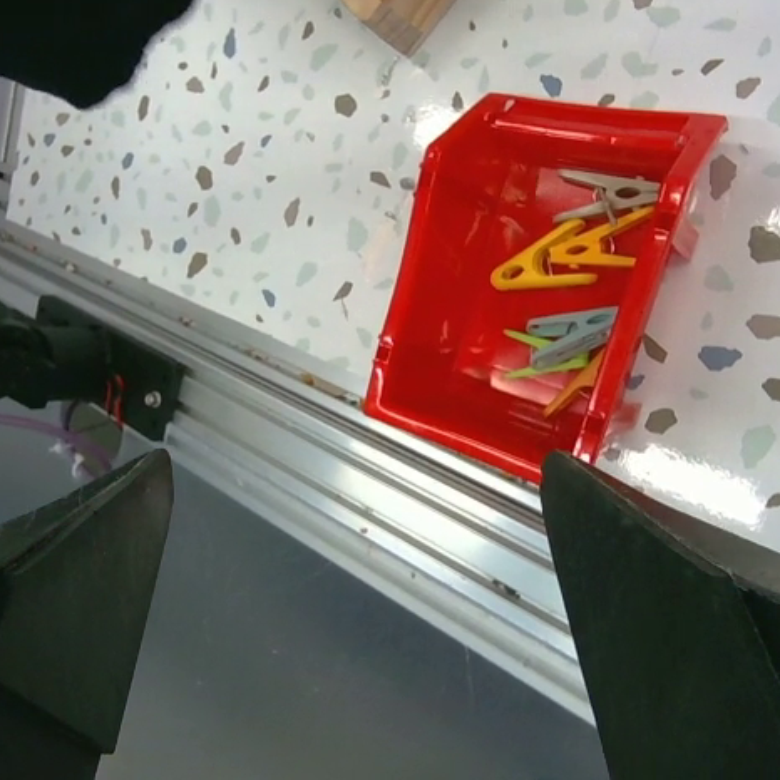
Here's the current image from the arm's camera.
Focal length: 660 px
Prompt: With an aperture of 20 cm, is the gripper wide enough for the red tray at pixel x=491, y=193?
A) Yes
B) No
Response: A

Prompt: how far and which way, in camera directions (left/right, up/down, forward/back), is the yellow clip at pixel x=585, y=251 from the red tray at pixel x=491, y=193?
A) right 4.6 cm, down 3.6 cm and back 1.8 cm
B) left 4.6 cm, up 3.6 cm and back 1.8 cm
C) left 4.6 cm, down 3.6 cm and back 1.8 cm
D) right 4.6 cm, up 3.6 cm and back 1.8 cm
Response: A

